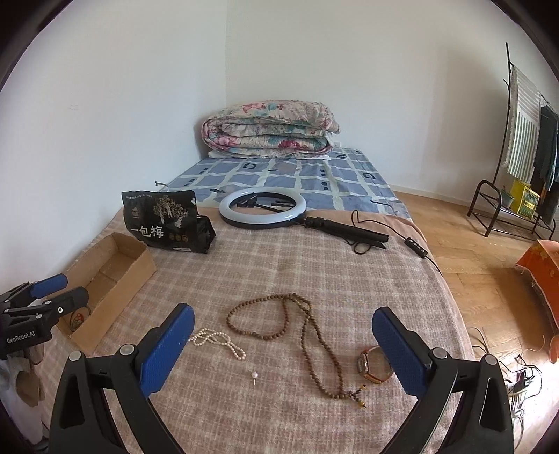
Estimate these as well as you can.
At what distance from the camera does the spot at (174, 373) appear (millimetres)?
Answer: The camera is 241 mm from the spot at (174, 373).
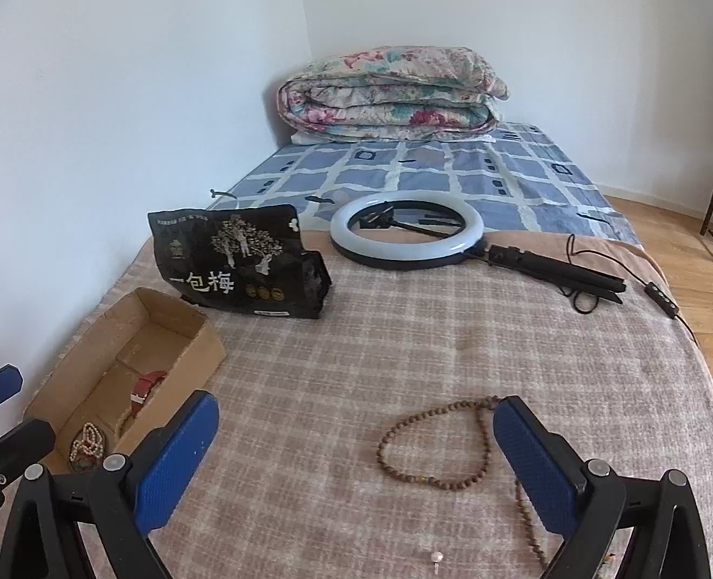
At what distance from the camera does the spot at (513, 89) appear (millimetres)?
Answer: The camera is 1159 mm from the spot at (513, 89).
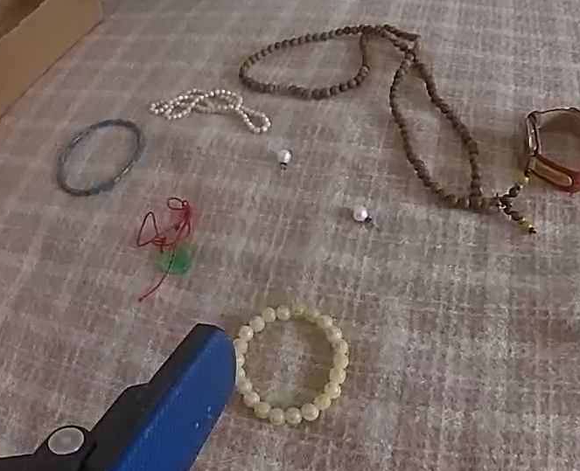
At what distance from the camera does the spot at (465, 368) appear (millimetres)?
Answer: The camera is 236 mm from the spot at (465, 368).
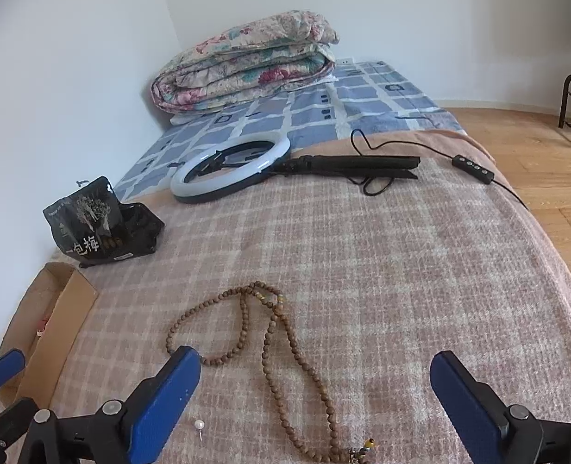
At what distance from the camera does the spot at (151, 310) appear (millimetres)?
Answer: The camera is 320 mm from the spot at (151, 310).
